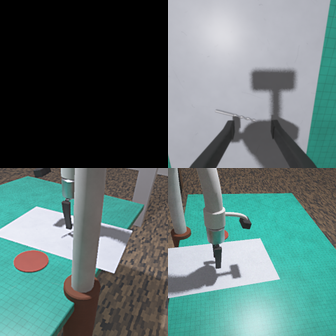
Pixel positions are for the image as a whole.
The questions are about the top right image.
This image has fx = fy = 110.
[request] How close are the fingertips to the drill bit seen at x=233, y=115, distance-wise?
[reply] About 1.6 inches from the drill bit seen at x=233, y=115.
